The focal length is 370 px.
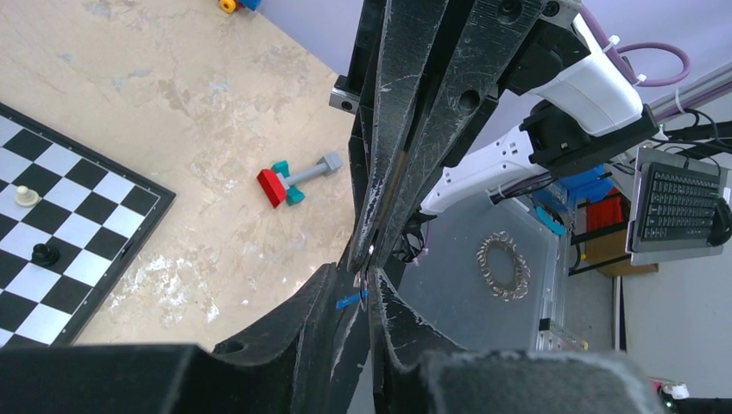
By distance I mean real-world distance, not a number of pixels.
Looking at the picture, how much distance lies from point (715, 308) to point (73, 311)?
9.445 ft

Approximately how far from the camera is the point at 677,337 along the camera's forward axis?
217.6 cm

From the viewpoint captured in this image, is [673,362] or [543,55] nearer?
[543,55]

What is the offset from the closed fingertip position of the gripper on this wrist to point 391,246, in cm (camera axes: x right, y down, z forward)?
(1.6, -0.9, 0.6)

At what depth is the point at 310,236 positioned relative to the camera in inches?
25.74

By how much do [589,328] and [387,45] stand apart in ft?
8.937

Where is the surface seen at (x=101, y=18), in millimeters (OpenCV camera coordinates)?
(-438, -310, 593)

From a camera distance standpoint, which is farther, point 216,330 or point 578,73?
point 216,330

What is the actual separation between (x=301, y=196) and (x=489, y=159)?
12.41 inches

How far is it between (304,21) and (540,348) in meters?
0.886

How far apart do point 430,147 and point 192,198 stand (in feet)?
1.710

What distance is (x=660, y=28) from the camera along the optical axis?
592 millimetres

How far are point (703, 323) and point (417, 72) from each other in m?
2.804

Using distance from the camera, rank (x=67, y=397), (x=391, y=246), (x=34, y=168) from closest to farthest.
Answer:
(x=67, y=397) → (x=391, y=246) → (x=34, y=168)

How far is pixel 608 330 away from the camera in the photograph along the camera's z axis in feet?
8.023

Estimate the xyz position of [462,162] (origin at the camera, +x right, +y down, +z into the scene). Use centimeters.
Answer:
(13.7, -7.2, 56.3)

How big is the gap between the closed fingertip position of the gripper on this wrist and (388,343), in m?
0.074

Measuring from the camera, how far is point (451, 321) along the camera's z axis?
73.9cm

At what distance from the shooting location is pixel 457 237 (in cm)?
82.8

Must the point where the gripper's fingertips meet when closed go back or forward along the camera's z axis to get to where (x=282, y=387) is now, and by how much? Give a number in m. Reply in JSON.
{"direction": "back", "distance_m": 0.095}

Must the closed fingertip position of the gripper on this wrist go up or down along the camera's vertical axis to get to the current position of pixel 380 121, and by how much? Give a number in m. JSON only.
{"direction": "up", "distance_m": 0.059}

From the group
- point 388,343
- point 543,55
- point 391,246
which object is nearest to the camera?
point 388,343

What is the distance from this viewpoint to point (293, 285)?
608 mm

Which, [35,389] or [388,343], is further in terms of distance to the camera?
[388,343]

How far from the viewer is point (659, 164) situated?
598mm

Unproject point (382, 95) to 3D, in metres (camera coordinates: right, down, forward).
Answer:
(0.004, -0.044, 0.141)

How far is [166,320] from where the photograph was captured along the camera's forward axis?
1.636 feet
